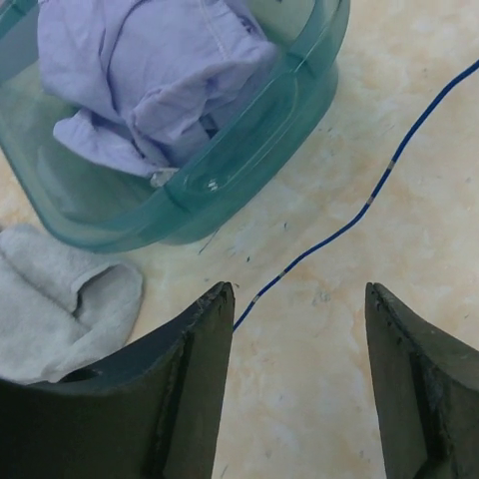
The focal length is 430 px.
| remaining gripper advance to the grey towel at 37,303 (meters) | 0.09 |
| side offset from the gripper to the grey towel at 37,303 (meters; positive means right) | -0.20 |
